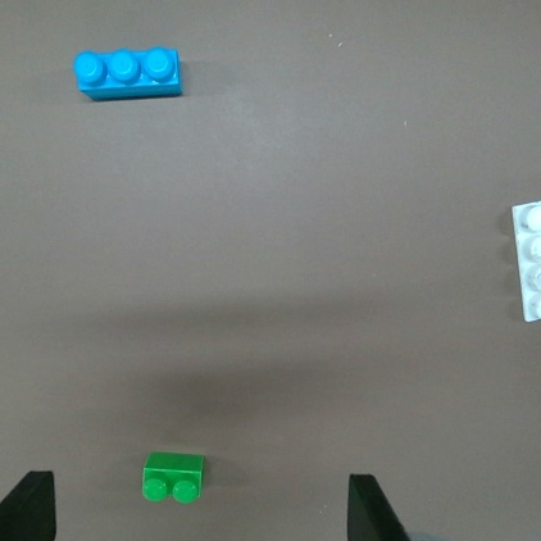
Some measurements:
Operator: A scan reads the image's pixels row by row starting from the top. Which does it reach first, the blue three-stud brick at (123, 73) or the green two-stud brick at (169, 473)?
(A) the blue three-stud brick
(B) the green two-stud brick
Robot: A
Operator: Trimming the picture strip by strip from its bottom, does the blue three-stud brick at (123, 73) survive longer than the green two-stud brick at (169, 473)?
(A) no
(B) yes
Robot: B
